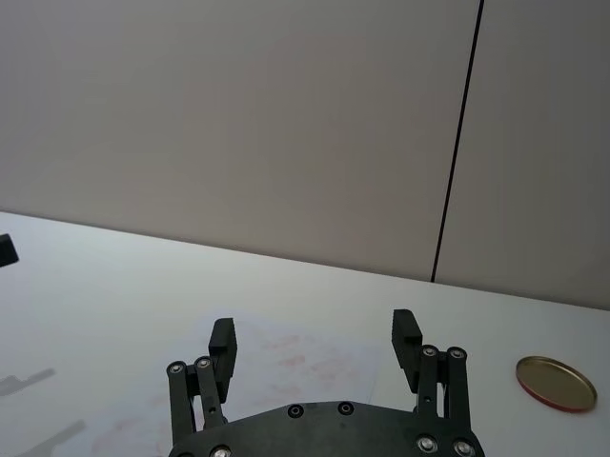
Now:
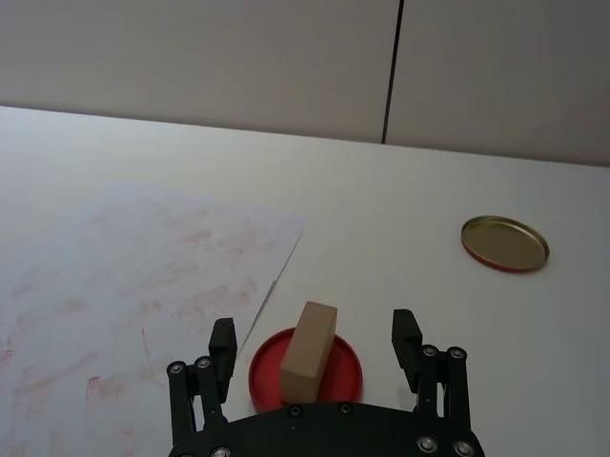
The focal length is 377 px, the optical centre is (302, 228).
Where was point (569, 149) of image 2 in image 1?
[597, 296]
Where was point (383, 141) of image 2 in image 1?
[433, 280]
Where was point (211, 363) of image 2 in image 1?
on the gripper
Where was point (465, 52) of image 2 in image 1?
[502, 217]
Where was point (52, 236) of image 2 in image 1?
[174, 352]
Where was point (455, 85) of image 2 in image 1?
[494, 240]
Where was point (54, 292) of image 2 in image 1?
hidden
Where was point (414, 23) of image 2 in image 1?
[460, 194]
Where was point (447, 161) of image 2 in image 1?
[491, 301]
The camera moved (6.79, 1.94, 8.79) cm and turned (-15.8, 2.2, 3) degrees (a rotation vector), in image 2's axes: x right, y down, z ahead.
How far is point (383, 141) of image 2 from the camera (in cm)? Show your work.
Match in image 1: (433, 280)
Lens distortion: small
Corrected for the turn = (433, 280) rotated by (15.8, -2.2, -3) degrees = (417, 169)
Parallax in x = 417 - 383 = 34 px
Pixels from centre = 417 - 302 = 115 px
Depth = (focal length · move right - pixels from centre · move ahead) / parallax = (377 · 6.79 - 115 · 8.79) / 34 = (2559.83 - 1010.85) / 34 = 1548.98 / 34 = 45.6 cm
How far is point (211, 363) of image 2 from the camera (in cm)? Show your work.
Match in image 1: it moves with the camera, so can't triangulate
Depth ≈ 14.8 cm
